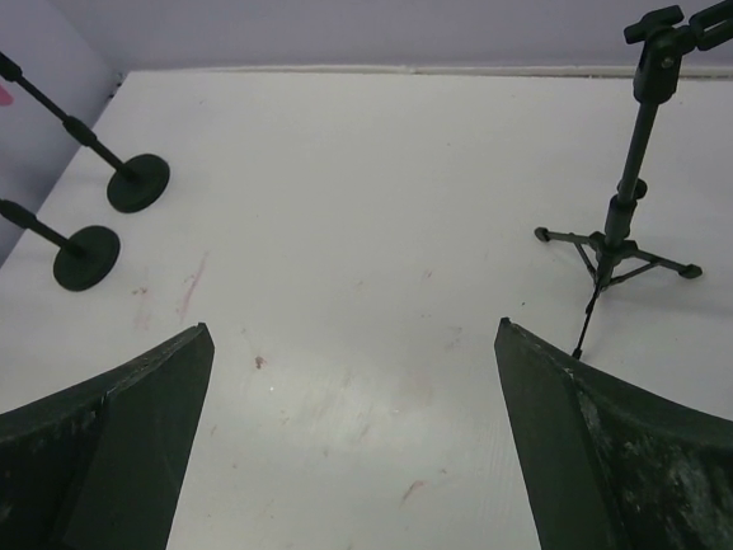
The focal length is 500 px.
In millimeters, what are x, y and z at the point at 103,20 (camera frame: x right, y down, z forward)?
(-471, -455, 883)

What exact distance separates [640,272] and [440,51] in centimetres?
42.3

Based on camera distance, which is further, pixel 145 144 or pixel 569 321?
pixel 145 144

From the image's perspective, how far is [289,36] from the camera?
78.2 cm

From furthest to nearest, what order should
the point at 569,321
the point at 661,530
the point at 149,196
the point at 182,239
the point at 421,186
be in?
the point at 149,196 > the point at 182,239 > the point at 421,186 > the point at 569,321 > the point at 661,530

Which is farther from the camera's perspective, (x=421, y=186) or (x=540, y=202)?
(x=421, y=186)

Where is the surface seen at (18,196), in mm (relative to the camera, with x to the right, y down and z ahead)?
(-612, -139, 874)

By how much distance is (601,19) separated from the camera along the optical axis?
597 mm

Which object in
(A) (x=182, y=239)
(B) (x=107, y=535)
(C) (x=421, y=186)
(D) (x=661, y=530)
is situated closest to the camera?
(D) (x=661, y=530)

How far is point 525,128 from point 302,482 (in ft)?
1.64

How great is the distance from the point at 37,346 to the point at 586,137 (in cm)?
80.2

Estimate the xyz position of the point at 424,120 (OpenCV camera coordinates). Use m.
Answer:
(0.082, -0.217, 0.693)

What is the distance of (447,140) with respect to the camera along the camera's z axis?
0.67 m

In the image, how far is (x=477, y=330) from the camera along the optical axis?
538mm

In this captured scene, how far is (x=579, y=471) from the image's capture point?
89 millimetres

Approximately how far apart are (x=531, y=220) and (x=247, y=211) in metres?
0.39

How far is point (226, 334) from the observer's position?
0.63 meters

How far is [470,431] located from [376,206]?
0.30 meters

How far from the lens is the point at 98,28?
2.980 feet

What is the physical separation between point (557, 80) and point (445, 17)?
173mm

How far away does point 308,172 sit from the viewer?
714 millimetres

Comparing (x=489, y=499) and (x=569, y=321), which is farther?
(x=569, y=321)

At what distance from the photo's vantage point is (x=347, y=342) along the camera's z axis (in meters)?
0.58
